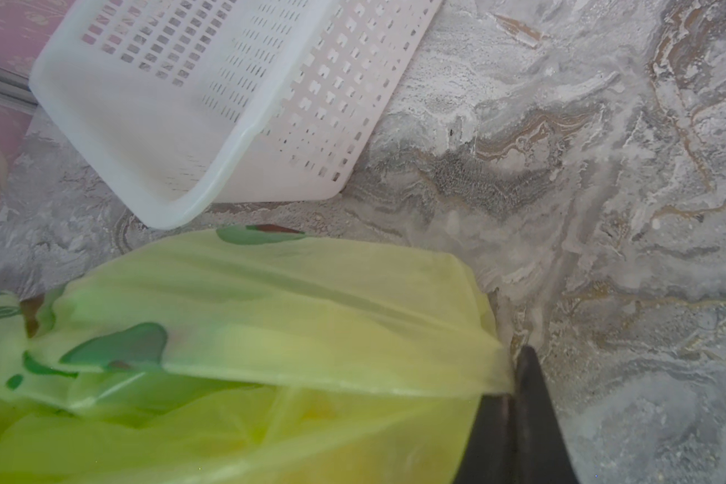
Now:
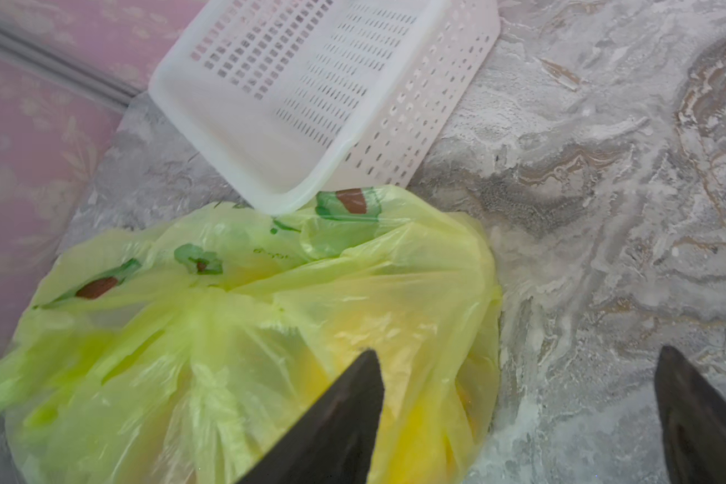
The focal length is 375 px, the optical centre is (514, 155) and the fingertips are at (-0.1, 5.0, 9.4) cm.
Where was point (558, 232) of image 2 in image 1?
[523, 211]
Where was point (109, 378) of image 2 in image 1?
out of view
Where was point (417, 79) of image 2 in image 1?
[343, 47]
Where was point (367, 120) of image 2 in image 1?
[272, 100]
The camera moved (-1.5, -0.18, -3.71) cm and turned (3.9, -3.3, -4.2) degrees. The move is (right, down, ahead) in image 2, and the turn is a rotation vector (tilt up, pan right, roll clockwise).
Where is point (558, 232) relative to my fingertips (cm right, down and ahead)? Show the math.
In image 1: (523, 211)
Lens distortion: small
Corrected for the turn = (523, 211) rotated by (-3.9, 3.3, 4.2) degrees = (540, 239)
Disparity in x = 540 - 558 = -18 px
Pixels from centre = 540 - 514 = 26 px
Depth = (focal length · move right - pixels from centre · move ahead) / disparity = (375 · (-1.5) - 26 · (-3.71)) / (-18) = (-562.5 - (-96.46)) / (-18) = -466.04 / (-18) = 25.9 cm
Right of the camera ≈ 3.0 cm
Down from the camera ≈ 4.9 cm
Offset = (right, down, depth) - fingertips = (3.0, 4.9, 25.9) - (-0.1, 5.0, 9.4) = (3.1, -0.1, 16.5) cm
Would the fingertips close on that exact spot? no
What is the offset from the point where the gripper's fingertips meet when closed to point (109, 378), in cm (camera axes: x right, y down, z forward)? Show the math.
In image 1: out of view, so can't triangulate
Depth by eye ≈ 18.5 cm
Right of the camera ≈ -20.1 cm
Down from the camera ≈ 10.3 cm
Offset = (right, down, depth) - fingertips = (-20.1, 10.3, 18.5) - (-0.1, 5.0, 9.4) = (-20.0, 5.3, 9.1) cm
Would the fingertips close on that exact spot? no
